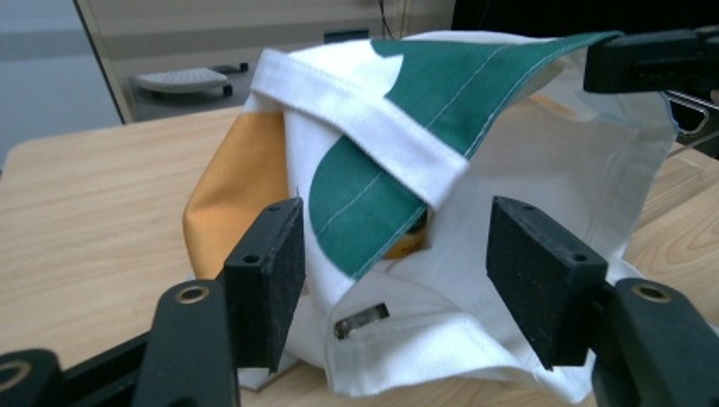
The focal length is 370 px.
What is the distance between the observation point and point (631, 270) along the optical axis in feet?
0.954

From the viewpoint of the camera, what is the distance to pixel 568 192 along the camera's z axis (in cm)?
30.9

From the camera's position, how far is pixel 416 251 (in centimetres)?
28.5

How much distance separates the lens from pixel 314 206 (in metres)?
0.165

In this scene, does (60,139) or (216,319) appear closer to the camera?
(216,319)

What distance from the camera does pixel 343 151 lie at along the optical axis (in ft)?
0.553

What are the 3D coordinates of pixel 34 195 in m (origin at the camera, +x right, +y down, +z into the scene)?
(-0.320, -0.008, 0.359)

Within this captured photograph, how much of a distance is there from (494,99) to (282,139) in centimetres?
11.8

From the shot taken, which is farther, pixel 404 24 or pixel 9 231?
pixel 404 24

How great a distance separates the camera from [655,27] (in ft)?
3.851

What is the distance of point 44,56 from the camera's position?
1.111m

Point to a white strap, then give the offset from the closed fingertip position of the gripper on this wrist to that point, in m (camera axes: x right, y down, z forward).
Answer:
(373,134), offset (-0.004, -0.038, 0.048)

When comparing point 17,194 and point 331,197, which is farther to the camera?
point 17,194

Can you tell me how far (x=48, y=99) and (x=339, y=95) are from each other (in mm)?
1444

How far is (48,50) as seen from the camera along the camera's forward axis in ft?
3.625

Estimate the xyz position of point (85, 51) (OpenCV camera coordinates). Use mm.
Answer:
(-865, -479, 1150)

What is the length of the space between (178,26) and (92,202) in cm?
115.5

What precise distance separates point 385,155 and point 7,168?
450mm
